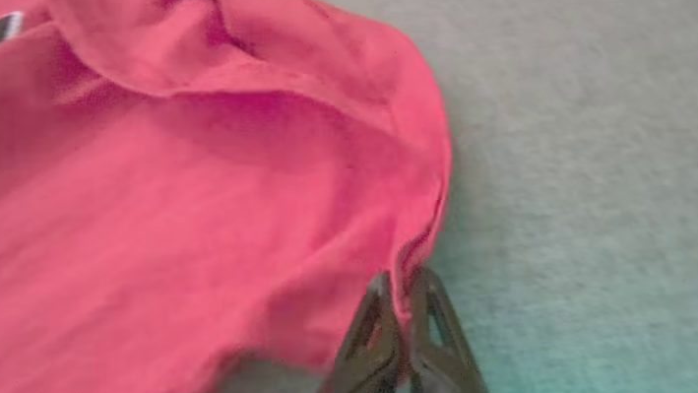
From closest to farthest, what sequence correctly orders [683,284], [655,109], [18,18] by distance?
[683,284]
[655,109]
[18,18]

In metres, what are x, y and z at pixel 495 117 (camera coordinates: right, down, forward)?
(0.044, -0.023, 0.143)

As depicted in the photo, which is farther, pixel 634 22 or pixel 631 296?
pixel 634 22

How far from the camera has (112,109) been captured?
0.170m

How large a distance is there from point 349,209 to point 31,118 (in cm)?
11.0

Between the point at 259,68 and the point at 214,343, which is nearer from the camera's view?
the point at 214,343

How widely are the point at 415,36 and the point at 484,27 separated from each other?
0.024m

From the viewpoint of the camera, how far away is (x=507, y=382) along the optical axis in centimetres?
9.5

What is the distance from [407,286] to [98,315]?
78 millimetres

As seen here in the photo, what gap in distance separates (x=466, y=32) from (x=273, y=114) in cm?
7.6

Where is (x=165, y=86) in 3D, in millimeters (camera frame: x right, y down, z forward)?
(-53, -32, 151)

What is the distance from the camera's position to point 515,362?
98 millimetres

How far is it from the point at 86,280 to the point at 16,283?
0.87 inches

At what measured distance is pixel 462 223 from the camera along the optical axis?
12.3 cm

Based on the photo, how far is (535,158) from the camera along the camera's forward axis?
130 mm

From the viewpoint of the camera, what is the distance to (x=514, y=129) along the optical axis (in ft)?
0.454

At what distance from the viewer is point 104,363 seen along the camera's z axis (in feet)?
0.379

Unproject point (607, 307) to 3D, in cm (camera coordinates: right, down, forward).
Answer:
(5.7, 2.4, 10.0)

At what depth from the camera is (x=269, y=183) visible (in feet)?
0.452

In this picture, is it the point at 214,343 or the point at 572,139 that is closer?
the point at 214,343

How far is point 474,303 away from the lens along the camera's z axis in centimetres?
10.8

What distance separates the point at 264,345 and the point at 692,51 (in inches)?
5.90

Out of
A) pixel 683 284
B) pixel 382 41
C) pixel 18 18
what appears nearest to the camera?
pixel 683 284
